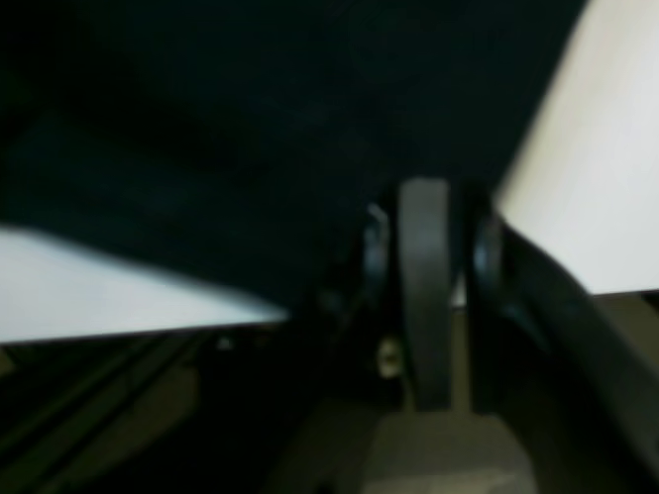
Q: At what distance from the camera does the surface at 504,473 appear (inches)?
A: About 37.7 in
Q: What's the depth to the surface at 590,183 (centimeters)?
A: About 16.7 cm
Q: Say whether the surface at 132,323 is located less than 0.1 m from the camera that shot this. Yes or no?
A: No
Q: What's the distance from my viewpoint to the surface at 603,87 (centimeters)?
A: About 16.4 cm
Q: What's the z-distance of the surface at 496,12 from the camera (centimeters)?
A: About 14.5 cm
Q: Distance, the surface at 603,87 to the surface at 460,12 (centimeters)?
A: About 5.7 cm
